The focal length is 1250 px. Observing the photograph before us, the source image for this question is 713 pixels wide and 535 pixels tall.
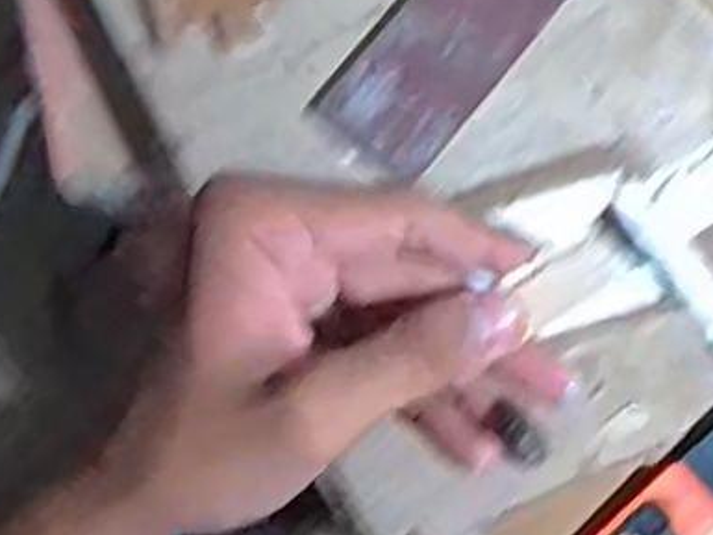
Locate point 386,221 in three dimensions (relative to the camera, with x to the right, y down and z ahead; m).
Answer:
(0.008, -0.012, 0.324)

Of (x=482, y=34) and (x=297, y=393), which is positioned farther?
(x=482, y=34)

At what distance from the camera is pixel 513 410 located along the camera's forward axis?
0.329 metres

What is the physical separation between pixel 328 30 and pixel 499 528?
1.272 feet

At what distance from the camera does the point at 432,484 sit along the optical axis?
91.2 centimetres

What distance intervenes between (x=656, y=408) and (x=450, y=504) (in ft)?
0.542

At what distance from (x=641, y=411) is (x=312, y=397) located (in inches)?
24.50

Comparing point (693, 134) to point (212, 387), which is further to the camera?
point (693, 134)

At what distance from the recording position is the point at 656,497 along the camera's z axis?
852mm

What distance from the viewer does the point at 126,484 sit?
1.044ft

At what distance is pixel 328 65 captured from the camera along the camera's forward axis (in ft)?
3.055

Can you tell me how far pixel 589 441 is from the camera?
88.9 cm

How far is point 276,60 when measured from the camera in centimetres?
93.7

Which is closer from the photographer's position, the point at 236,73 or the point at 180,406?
the point at 180,406

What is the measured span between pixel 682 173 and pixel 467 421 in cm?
8.6

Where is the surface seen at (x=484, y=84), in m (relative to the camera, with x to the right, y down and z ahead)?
(0.094, -0.135, 0.917)

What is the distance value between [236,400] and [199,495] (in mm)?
26

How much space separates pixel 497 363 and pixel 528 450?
2.4cm

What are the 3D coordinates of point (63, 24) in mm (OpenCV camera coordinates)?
(-251, -209, 1102)

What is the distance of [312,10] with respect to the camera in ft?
3.086

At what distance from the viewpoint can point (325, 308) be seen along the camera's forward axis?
0.342 meters
